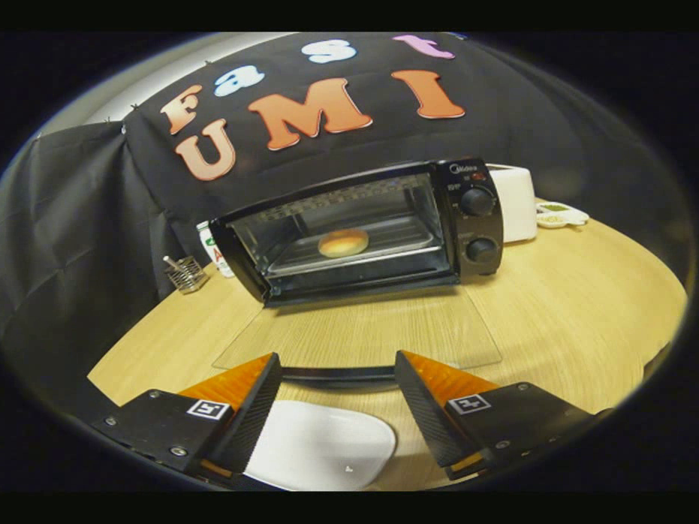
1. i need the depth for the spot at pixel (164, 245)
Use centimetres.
68.6cm
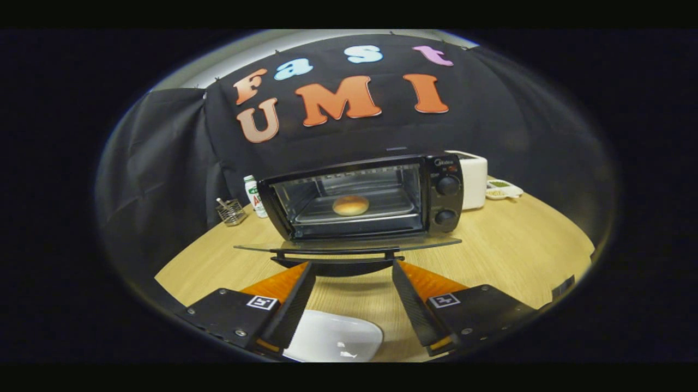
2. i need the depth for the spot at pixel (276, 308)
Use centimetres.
7.5cm
